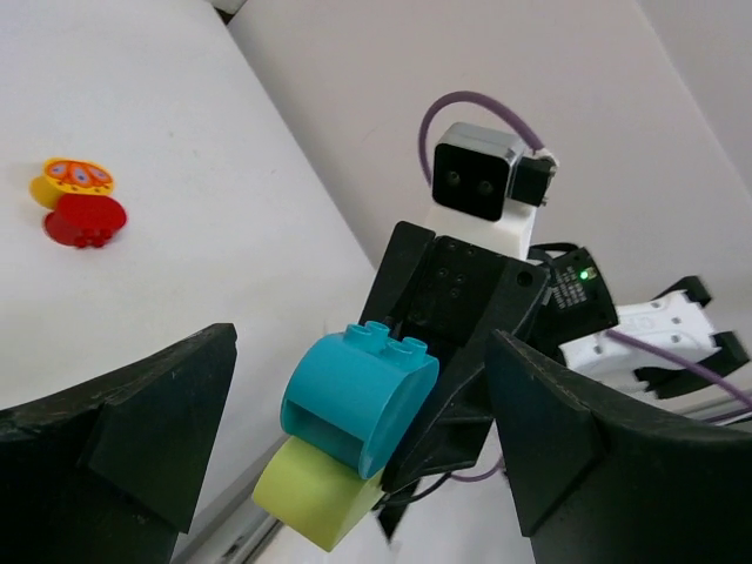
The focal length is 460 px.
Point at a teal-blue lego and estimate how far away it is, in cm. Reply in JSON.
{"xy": [358, 388], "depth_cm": 13.9}
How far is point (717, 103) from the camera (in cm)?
61.3
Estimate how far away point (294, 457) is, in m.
0.15
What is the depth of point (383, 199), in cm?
86.4
